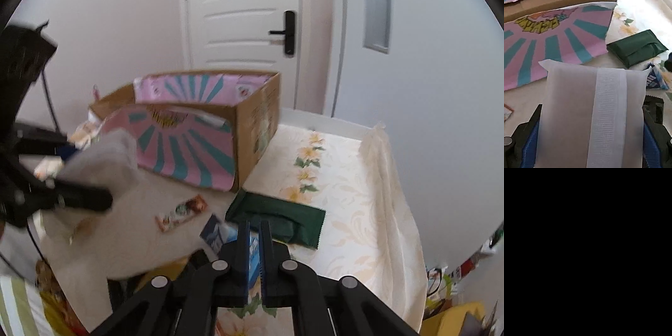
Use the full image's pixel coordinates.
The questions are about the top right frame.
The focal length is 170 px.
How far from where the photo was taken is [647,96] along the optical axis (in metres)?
0.207

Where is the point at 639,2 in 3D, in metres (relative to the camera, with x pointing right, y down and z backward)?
(0.105, -0.166, -0.311)

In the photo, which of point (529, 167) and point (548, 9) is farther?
point (548, 9)

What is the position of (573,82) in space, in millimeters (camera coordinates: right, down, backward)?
(-8, -1, -100)

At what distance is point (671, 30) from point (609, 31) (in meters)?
0.125

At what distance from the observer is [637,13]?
29.2cm

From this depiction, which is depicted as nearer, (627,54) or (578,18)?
(578,18)

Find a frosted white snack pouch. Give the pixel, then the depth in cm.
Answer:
(592, 131), 8.8 cm

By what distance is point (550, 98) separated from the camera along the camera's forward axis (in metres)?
0.099

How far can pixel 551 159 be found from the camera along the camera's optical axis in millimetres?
87

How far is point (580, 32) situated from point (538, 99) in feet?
0.303

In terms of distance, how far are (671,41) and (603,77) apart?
227 millimetres

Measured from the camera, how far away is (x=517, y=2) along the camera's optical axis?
0.869 ft

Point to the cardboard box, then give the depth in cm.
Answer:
[504, 8], 25.5 cm

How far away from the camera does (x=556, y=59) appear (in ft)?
0.670

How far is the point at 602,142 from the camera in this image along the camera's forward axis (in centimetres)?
8.5

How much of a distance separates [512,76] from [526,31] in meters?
0.068

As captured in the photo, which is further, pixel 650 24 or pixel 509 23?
pixel 650 24

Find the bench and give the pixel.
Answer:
[647,17]

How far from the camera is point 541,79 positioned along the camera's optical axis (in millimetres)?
211
